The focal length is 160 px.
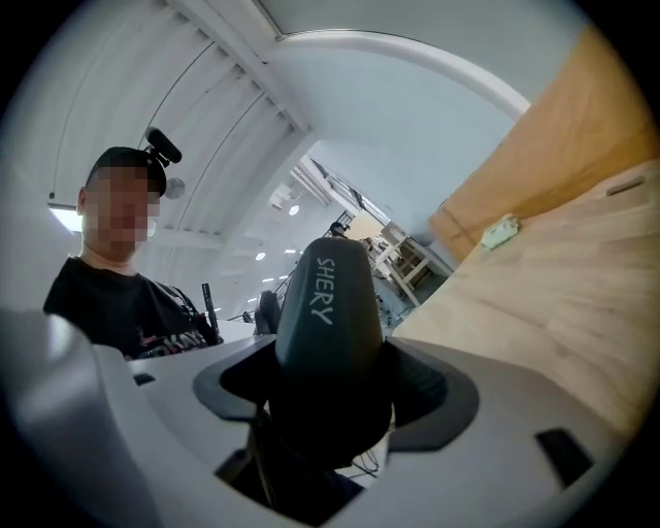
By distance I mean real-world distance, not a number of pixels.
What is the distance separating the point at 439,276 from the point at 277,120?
9.183 feet

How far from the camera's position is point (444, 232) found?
107.8 cm

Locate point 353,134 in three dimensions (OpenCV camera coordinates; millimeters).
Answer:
(204, -1087, 1136)

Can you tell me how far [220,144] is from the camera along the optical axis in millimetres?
1199

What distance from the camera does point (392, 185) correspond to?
141.7 cm

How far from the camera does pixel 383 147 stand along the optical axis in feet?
3.318

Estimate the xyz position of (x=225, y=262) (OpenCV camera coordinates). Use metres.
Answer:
(-1.677, 0.050, 2.229)

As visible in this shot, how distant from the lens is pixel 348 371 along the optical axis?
0.244 feet

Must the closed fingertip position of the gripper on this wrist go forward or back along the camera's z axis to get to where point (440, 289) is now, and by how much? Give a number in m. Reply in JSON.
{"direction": "forward", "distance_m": 0.530}

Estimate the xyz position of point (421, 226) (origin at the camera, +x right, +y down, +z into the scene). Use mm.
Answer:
(1023, -370, 1578)

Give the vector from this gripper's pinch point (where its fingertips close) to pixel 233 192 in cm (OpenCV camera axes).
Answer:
(-126.8, -94.3, 167.5)

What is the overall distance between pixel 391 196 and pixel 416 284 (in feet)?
4.477

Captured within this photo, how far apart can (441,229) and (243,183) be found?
2.298m

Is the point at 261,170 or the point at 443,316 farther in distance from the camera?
the point at 261,170

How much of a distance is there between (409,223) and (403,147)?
1145mm

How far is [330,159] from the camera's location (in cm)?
216.4

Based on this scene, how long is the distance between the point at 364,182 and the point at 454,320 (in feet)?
6.584

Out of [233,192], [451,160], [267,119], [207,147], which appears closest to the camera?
[451,160]

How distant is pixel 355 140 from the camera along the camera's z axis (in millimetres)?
1203

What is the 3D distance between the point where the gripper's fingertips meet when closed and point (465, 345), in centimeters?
41.7

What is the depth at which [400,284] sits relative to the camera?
1.417 metres

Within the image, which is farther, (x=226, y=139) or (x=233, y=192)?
(x=233, y=192)

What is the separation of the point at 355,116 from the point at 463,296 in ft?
4.191

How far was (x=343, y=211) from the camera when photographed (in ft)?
19.021

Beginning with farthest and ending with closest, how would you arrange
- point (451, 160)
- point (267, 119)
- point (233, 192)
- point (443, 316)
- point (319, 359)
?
point (233, 192) → point (267, 119) → point (451, 160) → point (443, 316) → point (319, 359)

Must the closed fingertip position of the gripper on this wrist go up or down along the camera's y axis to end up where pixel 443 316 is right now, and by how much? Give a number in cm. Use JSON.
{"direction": "down", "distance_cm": 14.8}

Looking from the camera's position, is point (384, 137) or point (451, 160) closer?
point (451, 160)
